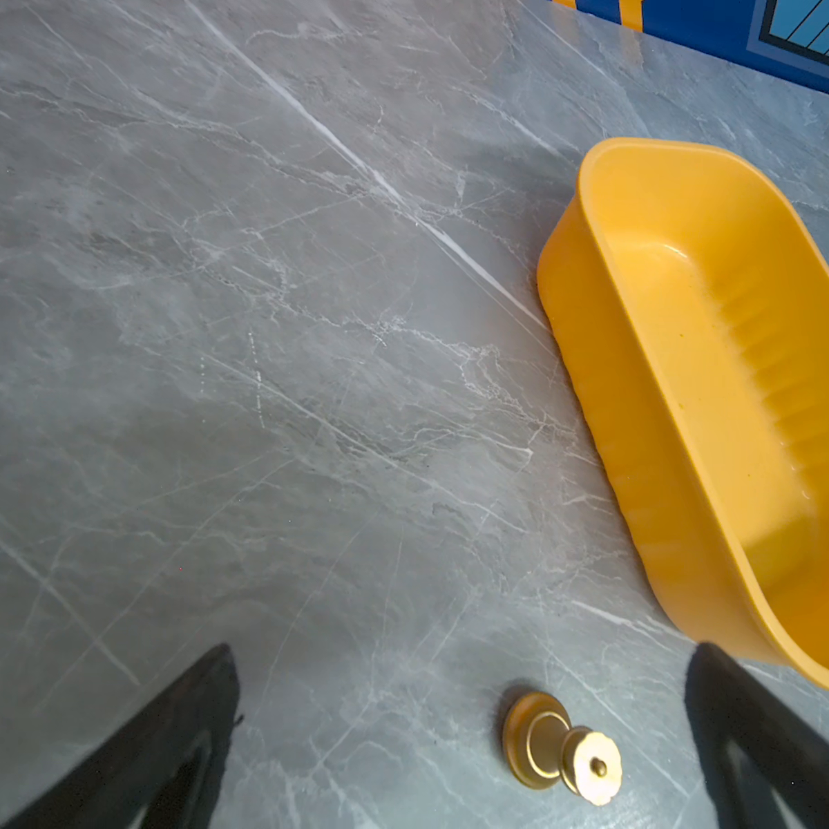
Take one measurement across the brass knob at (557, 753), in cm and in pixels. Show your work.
Actual span ≈ 4.6 cm
Endpoints: (506, 717), (614, 795)
Apparent span = √((614 − 506)² + (795 − 717)²) = 133 px
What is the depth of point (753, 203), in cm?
28.1
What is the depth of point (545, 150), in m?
0.317
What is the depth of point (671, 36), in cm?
48.0
